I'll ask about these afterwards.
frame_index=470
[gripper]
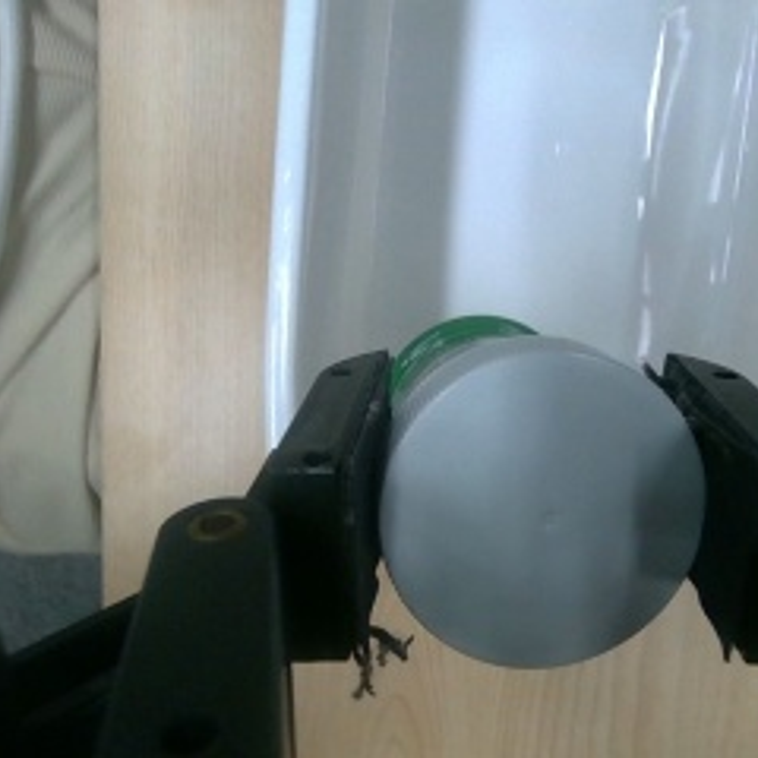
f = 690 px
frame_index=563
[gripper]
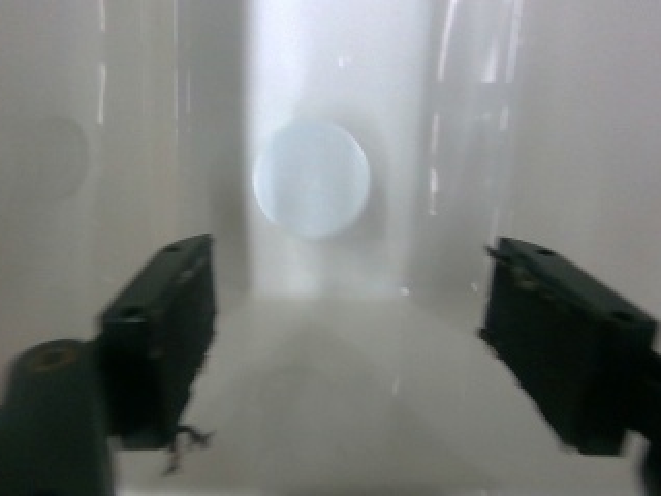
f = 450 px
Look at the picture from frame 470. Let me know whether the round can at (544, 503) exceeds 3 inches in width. no
